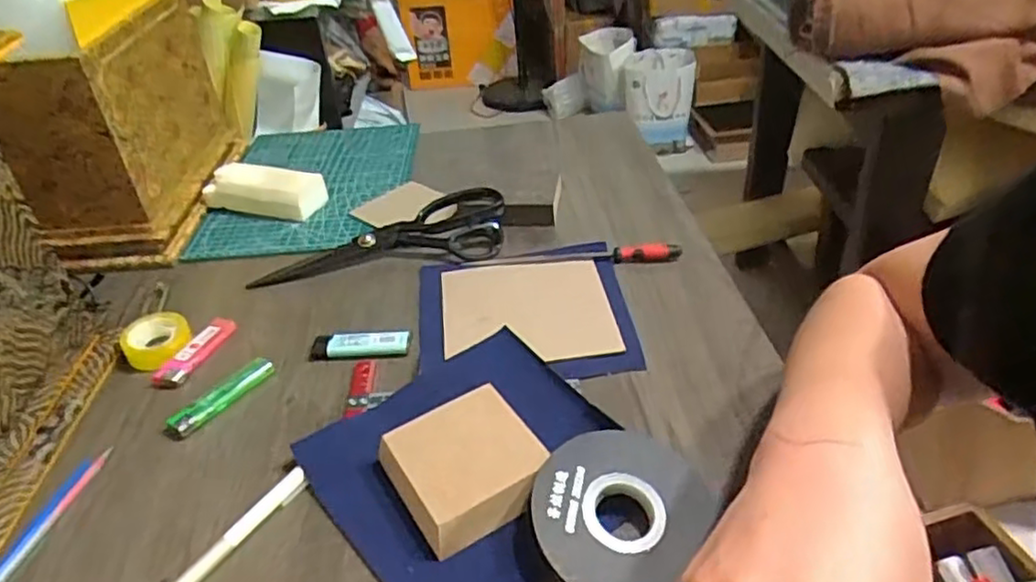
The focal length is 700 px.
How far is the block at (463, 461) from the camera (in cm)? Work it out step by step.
Endpoints: (403, 503), (529, 426)
Real size ≈ 9.3 cm
Apparent size = √((529 - 403)² + (503 - 426)²) = 148 px
Depth = focal length · real size / apparent size = 700 · 9.3 / 148 = 44.0 cm
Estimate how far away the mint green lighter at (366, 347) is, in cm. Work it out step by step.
Endpoints: (311, 347), (409, 343)
Real size ≈ 7.8 cm
Apparent size = √((409 - 311)² + (347 - 343)²) = 98 px
Depth = focal length · real size / apparent size = 700 · 7.8 / 98 = 55.7 cm
